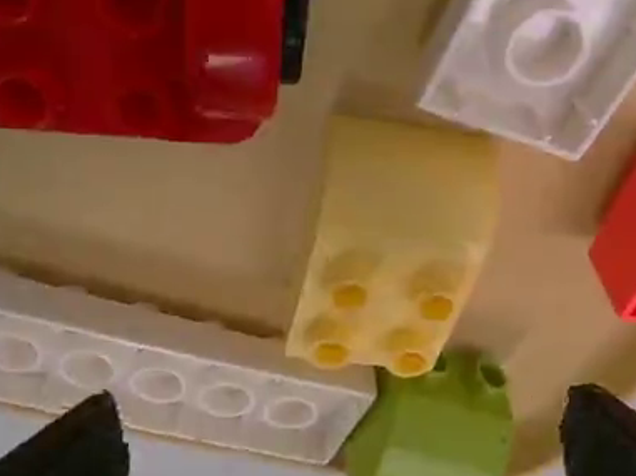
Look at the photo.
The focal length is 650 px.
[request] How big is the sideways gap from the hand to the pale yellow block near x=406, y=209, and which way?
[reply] right: 1.1 centimeters
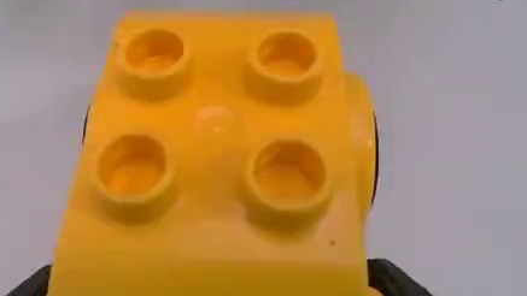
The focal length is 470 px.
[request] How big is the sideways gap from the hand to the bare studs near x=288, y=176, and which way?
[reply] right: 1.1 centimeters
